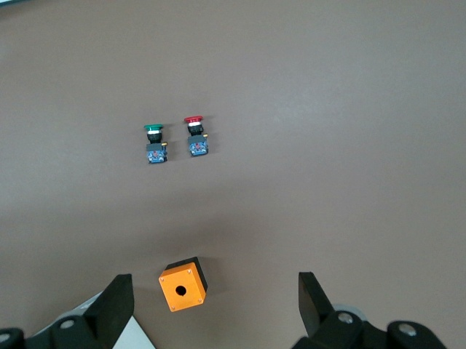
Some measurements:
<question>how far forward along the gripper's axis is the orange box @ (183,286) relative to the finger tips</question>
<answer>around 385 millimeters</answer>
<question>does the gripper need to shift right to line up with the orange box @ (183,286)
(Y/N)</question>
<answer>N</answer>
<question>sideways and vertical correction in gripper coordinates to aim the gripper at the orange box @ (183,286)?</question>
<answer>90 millimeters left, then 210 millimeters down</answer>
